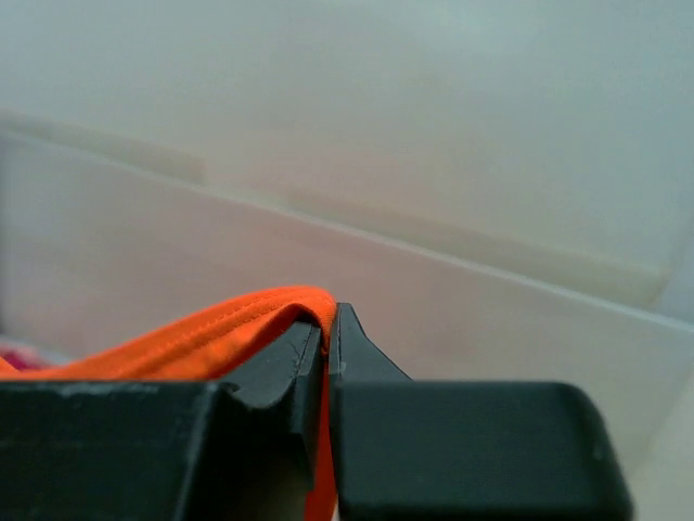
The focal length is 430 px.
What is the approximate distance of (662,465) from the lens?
539mm

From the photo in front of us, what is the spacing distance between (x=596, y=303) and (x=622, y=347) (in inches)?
2.69

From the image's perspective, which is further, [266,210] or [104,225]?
[104,225]

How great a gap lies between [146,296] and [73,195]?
0.699ft

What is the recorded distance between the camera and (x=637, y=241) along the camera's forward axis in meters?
0.52

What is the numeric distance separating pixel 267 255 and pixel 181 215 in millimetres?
157

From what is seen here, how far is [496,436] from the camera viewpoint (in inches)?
1.28

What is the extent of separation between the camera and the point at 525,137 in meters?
0.52

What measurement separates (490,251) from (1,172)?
0.85 metres

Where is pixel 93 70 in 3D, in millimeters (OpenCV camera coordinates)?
(-404, -313, 668)

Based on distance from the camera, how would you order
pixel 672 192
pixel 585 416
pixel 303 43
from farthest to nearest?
pixel 303 43
pixel 672 192
pixel 585 416

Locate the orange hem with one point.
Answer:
(218,331)

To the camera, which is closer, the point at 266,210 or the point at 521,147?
the point at 521,147

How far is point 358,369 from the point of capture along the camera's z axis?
0.09 m

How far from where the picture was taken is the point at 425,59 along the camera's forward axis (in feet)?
1.74

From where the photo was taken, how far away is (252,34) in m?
0.58

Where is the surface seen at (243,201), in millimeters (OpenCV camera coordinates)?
(-157, -99, 640)

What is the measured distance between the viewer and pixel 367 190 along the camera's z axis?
596 mm
